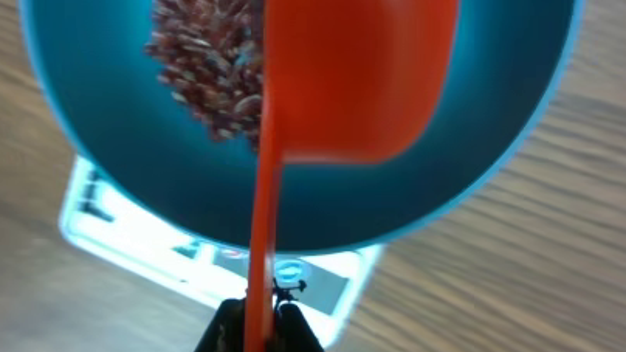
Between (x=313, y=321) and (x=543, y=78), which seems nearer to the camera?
(x=543, y=78)

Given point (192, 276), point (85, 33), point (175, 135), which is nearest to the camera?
point (85, 33)

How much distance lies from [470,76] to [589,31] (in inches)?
3.70

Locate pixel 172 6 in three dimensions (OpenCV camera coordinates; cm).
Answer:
(-5.9, -7.1, 20.3)

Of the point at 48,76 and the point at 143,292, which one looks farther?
the point at 143,292

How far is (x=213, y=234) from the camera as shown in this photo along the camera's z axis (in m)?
0.16

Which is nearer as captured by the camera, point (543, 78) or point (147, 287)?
point (543, 78)

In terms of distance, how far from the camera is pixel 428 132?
190 mm

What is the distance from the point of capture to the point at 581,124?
249 millimetres

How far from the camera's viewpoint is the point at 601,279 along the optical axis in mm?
264

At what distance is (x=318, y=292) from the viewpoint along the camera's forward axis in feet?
0.82

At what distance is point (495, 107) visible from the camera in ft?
0.55

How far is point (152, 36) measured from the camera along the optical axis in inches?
8.04

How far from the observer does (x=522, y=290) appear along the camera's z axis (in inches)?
10.48

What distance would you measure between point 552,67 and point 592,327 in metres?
0.18

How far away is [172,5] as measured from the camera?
203mm

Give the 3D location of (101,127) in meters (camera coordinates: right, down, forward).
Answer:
(-0.073, -0.017, 0.167)

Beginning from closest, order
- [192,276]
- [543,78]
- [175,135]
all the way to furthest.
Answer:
[543,78] → [175,135] → [192,276]

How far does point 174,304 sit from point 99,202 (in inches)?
2.80

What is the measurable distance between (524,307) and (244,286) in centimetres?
14.2

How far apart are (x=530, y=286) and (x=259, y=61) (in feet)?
0.58

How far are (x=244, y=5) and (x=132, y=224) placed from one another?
123 mm

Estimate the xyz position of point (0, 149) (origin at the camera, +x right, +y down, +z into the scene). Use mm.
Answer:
(-173, -14, 263)
